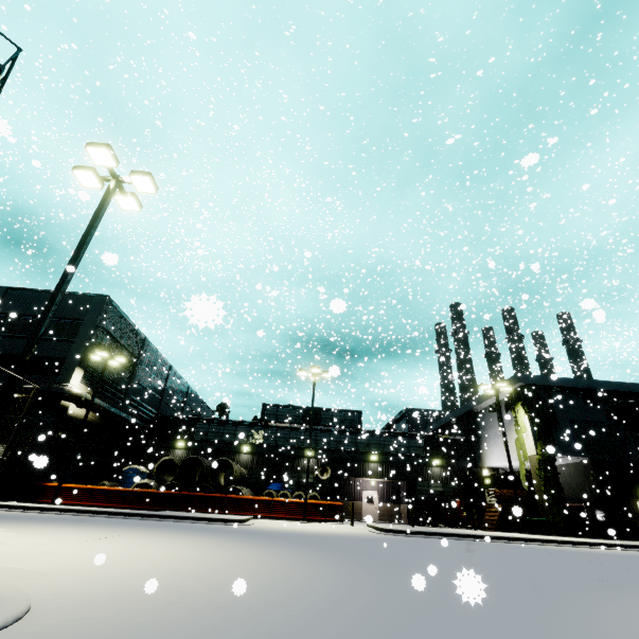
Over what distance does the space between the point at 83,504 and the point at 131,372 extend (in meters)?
13.7

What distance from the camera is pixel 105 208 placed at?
10.6 meters

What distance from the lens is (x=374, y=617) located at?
150 inches

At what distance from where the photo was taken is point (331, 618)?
368 cm

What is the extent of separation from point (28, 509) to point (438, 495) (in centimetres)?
2975

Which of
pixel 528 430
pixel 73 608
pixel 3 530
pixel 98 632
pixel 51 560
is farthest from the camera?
pixel 528 430

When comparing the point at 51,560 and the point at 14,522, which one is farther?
the point at 14,522

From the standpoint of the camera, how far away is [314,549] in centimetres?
953

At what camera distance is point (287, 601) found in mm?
4195

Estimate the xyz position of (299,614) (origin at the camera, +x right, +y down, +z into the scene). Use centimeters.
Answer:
(-22, 329, 374)

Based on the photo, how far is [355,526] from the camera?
70.4ft

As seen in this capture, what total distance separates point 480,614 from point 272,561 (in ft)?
14.6

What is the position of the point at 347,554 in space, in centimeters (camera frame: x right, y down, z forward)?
(73, 624, 888)

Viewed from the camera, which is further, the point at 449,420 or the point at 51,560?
the point at 449,420

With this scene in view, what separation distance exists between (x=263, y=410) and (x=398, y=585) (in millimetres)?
32322

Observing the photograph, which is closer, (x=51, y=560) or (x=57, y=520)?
(x=51, y=560)

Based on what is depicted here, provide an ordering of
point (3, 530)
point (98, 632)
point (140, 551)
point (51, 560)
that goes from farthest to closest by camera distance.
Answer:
1. point (3, 530)
2. point (140, 551)
3. point (51, 560)
4. point (98, 632)

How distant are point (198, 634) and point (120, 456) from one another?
116 feet

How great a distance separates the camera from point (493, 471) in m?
33.8

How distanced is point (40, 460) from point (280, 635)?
4.20 meters

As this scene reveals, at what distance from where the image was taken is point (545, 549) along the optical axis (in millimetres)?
14686

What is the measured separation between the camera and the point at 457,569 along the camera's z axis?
7598mm

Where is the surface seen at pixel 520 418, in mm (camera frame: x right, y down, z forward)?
(15233, 7532, 25413)
